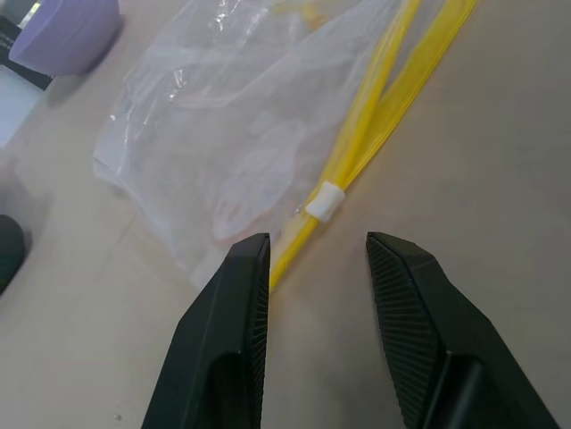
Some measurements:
What's the distance to the spot at pixel (165, 233) from the camera position?
A) 6.3 inches B) 8.9 inches C) 12.5 inches D) 4.5 inches
A
The spot at pixel (323, 312) or the spot at pixel (183, 322): which one is farther away from the camera?
A) the spot at pixel (323, 312) B) the spot at pixel (183, 322)
A
Taking depth into account, what's the distance between the spot at pixel (414, 230) and the spot at pixel (313, 381)?
A) 1.9 inches B) 4.1 inches
A
What's the 3D distance the spot at pixel (323, 312) to the spot at pixel (244, 35)?
A) 6.1 inches B) 9.1 inches C) 13.5 inches
A
How far from the camera would you say the spot at pixel (414, 230) is?
A) 0.8 inches B) 3.6 inches C) 1.7 inches
B
What's the range from the camera to the spot at pixel (244, 35)?
A) 3.6 inches B) 7.3 inches
B
